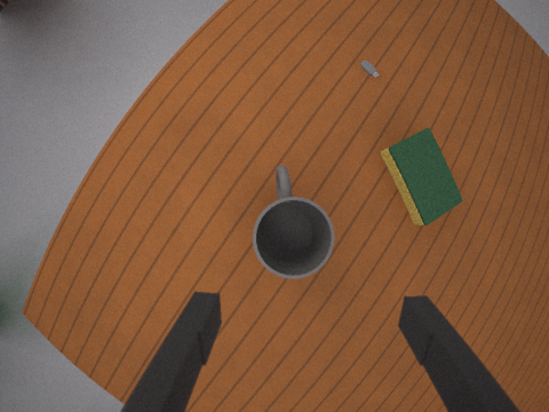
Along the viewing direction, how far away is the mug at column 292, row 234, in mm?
352 mm
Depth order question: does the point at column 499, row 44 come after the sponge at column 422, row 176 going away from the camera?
yes
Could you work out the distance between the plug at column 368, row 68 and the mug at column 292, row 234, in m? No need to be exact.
0.25 m
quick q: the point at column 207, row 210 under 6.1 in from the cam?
no
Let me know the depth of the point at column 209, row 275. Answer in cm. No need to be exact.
35 cm
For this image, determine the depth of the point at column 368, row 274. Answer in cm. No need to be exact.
36 cm
